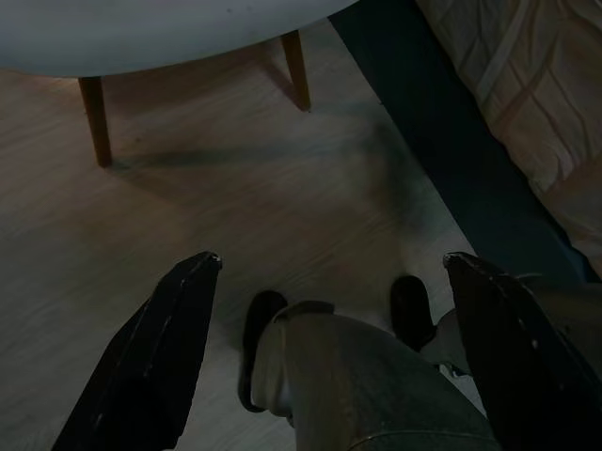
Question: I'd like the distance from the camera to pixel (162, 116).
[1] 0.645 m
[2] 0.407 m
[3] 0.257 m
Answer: [1]

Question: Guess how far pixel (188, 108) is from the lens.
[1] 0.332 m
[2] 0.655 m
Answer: [2]

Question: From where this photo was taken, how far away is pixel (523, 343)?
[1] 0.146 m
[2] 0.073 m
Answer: [2]

